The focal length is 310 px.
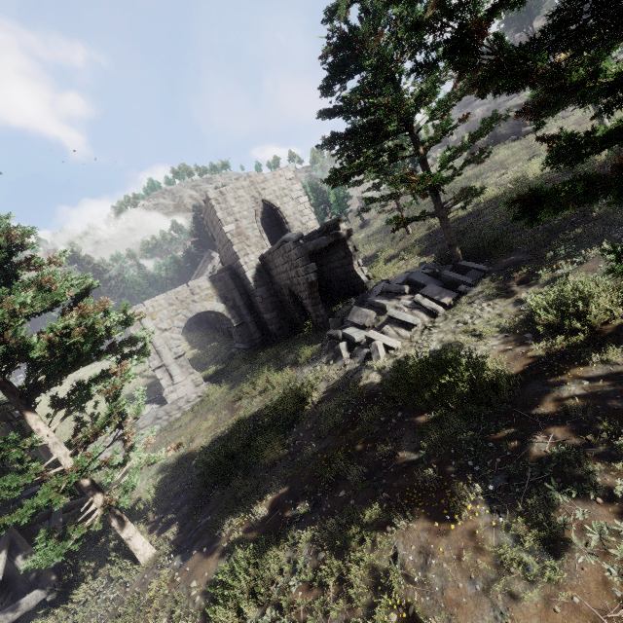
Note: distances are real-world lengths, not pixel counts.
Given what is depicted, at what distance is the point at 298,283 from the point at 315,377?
5936mm

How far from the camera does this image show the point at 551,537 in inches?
141

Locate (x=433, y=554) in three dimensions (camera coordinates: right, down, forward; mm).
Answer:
(1584, 3149, 4039)

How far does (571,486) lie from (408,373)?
3.48 m

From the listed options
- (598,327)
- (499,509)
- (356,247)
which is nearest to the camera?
(499,509)

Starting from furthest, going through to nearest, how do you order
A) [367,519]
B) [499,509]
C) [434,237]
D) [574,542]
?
[434,237] > [367,519] > [499,509] > [574,542]

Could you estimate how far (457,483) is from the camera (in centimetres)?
467

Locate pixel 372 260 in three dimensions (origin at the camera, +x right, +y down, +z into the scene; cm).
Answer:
(453, -380, 2319)

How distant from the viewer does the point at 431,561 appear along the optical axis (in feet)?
13.1

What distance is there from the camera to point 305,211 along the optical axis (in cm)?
2052

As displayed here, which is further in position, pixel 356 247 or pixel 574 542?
pixel 356 247

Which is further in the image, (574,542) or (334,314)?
(334,314)

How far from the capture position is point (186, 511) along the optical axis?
8898 mm

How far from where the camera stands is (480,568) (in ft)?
12.0

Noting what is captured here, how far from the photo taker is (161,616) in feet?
19.2

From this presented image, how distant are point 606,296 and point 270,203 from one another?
17.3 meters

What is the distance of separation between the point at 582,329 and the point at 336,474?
18.3ft

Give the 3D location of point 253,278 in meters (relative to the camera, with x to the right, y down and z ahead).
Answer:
(-3.55, -2.00, 19.11)

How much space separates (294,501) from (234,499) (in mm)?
2176

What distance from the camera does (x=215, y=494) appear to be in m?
8.89

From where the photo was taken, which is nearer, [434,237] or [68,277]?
[68,277]

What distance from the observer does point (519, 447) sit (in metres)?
4.69

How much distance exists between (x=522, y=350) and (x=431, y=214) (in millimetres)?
7097
